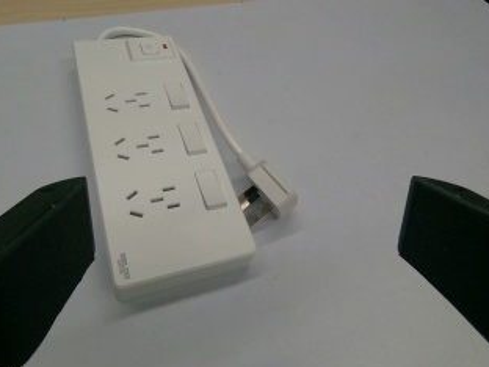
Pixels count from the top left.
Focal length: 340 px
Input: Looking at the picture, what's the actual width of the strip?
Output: Around 8.2 cm
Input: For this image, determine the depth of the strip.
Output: Around 21.7 cm
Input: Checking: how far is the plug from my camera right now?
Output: Around 22.0 cm
